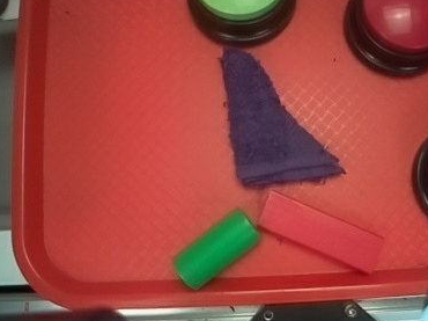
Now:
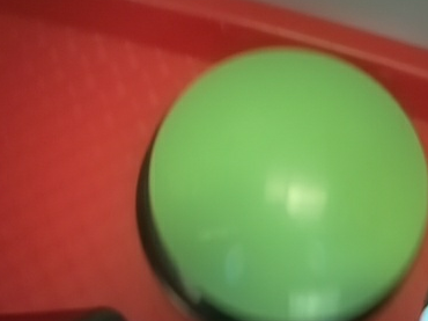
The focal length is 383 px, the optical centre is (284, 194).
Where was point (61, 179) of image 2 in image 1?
[157, 15]
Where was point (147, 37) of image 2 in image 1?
out of view
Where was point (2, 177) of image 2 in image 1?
[134, 22]
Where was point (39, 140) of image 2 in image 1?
[143, 4]
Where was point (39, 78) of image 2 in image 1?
out of view
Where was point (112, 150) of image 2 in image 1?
out of view
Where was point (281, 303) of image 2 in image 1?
[246, 8]
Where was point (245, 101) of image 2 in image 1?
out of view
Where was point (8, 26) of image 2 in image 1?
out of view
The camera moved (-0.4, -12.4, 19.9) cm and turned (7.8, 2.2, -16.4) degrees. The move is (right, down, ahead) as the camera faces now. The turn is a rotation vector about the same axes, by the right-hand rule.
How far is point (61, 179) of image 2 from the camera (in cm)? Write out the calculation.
Match in image 1: (157, 15)
Lens distortion: too large to triangulate
Depth ≈ 12.2 cm
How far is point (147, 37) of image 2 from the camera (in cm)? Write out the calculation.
Match in image 1: out of view, so can't triangulate
Depth ≈ 13.4 cm
